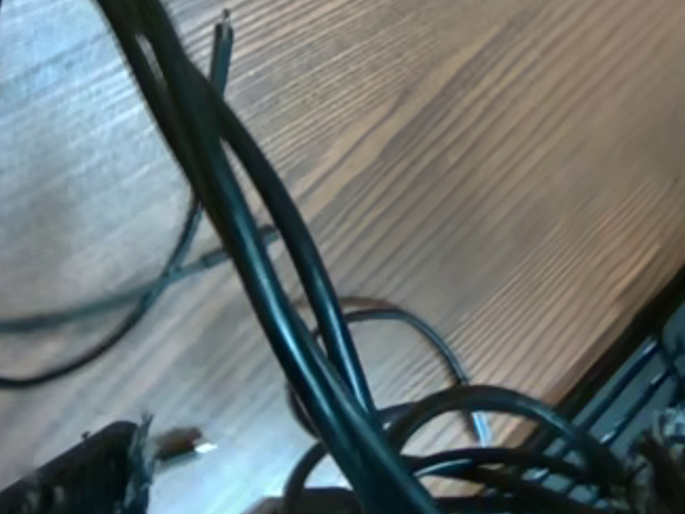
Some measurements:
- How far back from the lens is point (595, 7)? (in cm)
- 40.1 centimetres.
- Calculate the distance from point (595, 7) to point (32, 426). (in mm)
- 370 millimetres.
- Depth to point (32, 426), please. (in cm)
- 28.7 centimetres.
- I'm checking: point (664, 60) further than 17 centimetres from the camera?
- Yes.
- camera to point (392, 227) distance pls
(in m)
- 0.350 metres.
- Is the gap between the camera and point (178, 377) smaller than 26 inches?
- Yes.
